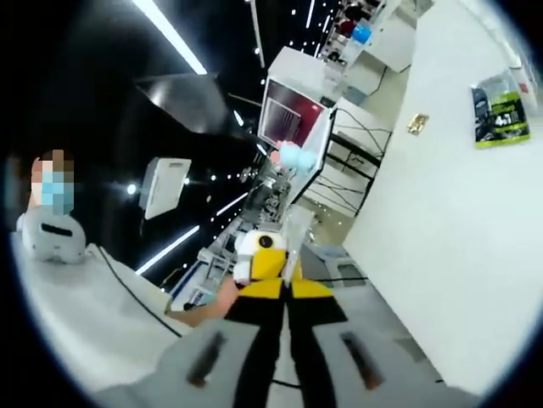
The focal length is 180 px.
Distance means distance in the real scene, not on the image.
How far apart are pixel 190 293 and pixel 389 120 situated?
20.235ft

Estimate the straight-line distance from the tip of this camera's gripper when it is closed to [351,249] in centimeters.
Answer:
33.4

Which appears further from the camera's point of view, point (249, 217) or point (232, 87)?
point (249, 217)

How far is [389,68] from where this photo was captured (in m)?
2.378

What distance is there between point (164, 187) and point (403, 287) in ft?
9.549

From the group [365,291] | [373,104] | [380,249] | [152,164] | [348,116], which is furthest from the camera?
[373,104]

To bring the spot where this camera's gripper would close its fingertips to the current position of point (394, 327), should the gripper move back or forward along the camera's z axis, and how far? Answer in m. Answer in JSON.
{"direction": "forward", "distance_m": 0.047}

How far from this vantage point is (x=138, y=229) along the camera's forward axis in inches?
88.64

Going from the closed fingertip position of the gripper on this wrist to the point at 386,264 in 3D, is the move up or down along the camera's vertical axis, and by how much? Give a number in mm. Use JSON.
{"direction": "down", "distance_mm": 64}

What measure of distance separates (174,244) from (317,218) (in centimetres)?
347.8

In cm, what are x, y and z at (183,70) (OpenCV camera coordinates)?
(-137.1, -174.8, 166.6)

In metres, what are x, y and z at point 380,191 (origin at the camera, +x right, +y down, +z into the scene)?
(0.240, -0.018, 0.397)

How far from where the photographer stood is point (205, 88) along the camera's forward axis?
1.420 feet

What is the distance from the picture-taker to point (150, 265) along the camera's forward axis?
9.466 feet

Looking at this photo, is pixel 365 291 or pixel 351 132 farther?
pixel 351 132

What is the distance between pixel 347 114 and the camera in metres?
1.684

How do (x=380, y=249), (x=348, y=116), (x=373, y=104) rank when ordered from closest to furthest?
1. (x=380, y=249)
2. (x=348, y=116)
3. (x=373, y=104)

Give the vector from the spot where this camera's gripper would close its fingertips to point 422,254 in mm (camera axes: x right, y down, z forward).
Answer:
(197, 29, 71)

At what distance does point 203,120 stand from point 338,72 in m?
3.468

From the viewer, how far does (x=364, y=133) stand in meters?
1.728

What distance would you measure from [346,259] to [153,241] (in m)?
3.681

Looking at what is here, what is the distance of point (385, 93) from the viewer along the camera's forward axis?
7.556 feet

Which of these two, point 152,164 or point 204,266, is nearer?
point 152,164

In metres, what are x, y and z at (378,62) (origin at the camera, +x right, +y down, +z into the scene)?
(1.935, -2.782, 2.429)

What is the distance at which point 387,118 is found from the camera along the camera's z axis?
2029mm

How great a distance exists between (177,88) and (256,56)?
399.7 centimetres

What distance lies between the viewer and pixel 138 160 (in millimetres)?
1778
